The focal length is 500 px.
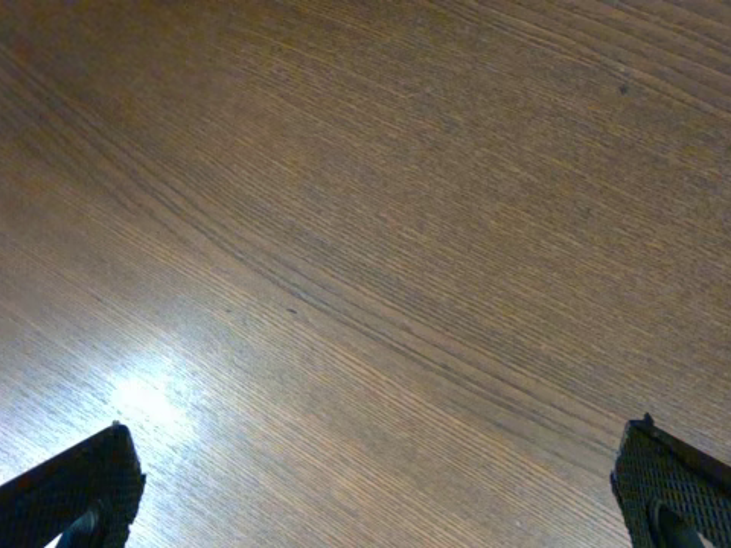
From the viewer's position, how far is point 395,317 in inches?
10.00

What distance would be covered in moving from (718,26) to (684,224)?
0.283ft

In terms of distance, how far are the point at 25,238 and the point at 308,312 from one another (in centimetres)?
20.6

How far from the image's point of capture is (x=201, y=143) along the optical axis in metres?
0.286

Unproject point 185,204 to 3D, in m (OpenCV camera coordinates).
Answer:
(-0.105, -0.040, 0.291)

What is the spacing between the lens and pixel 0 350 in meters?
0.339

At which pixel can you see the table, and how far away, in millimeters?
(396, 213), 253 millimeters

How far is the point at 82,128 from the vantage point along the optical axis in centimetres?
31.2

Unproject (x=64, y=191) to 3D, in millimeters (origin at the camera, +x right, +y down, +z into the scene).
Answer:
(-190, -53, 318)

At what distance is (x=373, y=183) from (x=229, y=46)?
0.117 meters

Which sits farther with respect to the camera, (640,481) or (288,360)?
(288,360)

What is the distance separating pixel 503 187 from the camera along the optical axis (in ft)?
0.774

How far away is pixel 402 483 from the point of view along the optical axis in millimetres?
255

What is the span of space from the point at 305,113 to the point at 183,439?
0.201 metres

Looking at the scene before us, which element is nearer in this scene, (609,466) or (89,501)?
(89,501)

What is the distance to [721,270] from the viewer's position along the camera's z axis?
0.208 meters

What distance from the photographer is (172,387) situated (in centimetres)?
29.7

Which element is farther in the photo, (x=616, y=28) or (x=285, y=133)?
(x=285, y=133)
